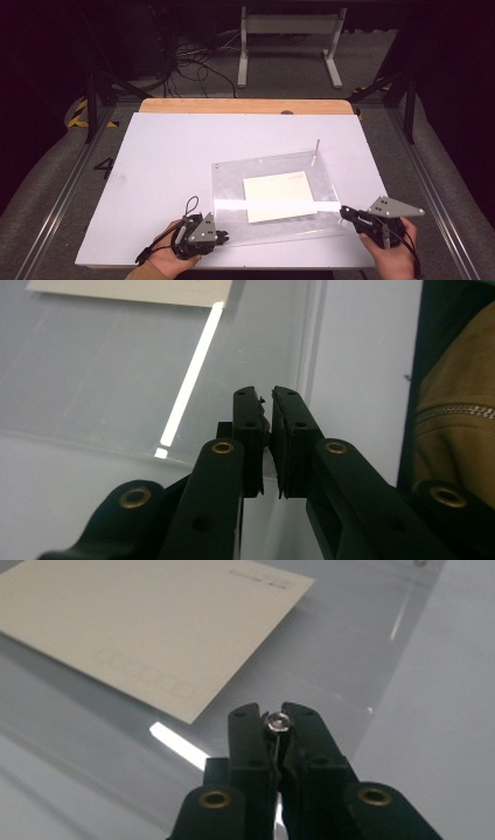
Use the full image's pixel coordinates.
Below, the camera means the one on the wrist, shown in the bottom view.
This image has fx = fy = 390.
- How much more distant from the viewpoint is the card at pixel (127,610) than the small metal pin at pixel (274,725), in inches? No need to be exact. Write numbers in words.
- six inches
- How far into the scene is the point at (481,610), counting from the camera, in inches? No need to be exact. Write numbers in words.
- ten inches
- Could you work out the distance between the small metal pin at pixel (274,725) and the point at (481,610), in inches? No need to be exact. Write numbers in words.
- nine inches
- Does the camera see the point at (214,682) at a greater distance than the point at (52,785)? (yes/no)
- yes
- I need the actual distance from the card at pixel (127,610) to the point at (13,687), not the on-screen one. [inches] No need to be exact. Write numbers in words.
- three inches
